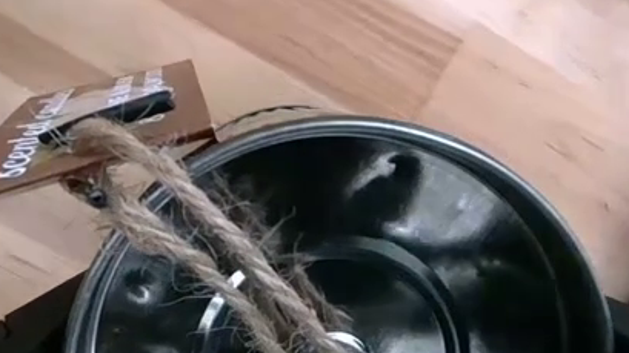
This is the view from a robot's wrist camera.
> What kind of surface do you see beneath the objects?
It is a light brown wooden surface made of joined planks.
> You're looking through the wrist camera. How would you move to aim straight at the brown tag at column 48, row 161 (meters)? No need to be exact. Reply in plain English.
The horizontal and vertical correction to target the brown tag at column 48, row 161 is 0.05 m to the left and 0.03 m up.
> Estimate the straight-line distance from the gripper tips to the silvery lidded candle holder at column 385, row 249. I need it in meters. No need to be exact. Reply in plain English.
The silvery lidded candle holder at column 385, row 249 sits 0.03 m from the gripper's fingertips.
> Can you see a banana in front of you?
No, there is no banana in view.
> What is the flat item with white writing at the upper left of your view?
A brown tag
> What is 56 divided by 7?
8
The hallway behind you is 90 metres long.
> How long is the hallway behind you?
90 metres
